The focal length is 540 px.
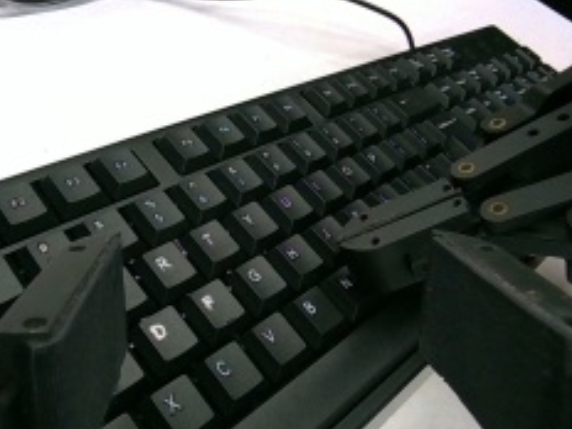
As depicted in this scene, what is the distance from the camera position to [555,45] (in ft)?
1.513

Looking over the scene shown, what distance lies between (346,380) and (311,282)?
36 mm

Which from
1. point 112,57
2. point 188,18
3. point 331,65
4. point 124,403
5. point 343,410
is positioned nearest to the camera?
point 124,403

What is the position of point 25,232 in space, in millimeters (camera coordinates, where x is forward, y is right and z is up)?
(155, -79, -6)

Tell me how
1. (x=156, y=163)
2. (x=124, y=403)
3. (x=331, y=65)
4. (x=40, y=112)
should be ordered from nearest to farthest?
(x=124, y=403) < (x=156, y=163) < (x=40, y=112) < (x=331, y=65)

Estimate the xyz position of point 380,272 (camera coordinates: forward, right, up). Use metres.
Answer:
(0.178, 0.030, -0.019)

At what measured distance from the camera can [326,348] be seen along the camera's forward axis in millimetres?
174

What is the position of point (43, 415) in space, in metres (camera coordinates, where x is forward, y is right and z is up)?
(0.066, -0.032, -0.026)

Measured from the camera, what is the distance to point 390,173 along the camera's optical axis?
0.786ft

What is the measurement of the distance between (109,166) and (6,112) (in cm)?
6.7

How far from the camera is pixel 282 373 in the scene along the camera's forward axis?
0.519 ft

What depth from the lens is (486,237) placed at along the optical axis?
6.75 inches

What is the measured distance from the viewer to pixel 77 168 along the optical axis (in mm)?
173

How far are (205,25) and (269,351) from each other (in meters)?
0.213

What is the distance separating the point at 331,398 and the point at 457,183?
0.083 metres

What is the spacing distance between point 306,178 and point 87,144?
91 millimetres

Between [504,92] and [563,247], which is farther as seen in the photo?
[504,92]

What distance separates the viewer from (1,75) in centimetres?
22.2

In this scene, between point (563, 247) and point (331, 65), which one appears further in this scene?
point (331, 65)

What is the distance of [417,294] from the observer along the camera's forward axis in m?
0.198

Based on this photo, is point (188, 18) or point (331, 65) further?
point (331, 65)

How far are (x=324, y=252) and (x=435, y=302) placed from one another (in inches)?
3.72

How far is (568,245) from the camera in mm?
159
